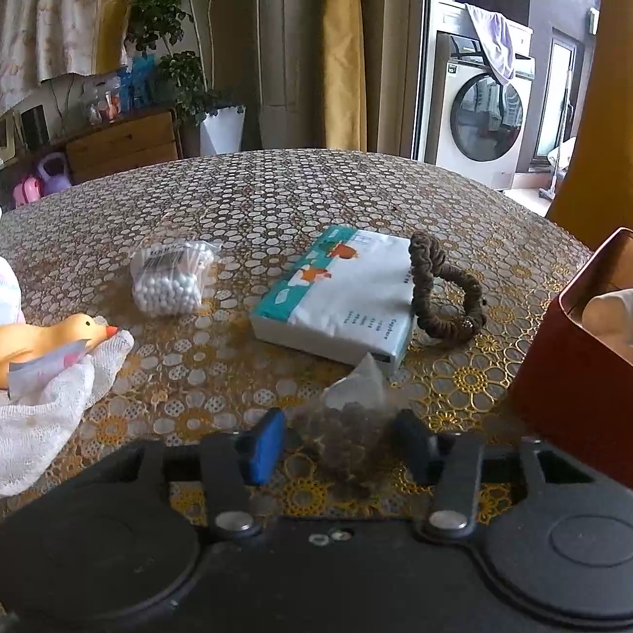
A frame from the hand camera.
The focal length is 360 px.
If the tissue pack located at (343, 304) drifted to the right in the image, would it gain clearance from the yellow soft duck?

Yes

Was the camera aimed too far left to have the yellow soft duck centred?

No

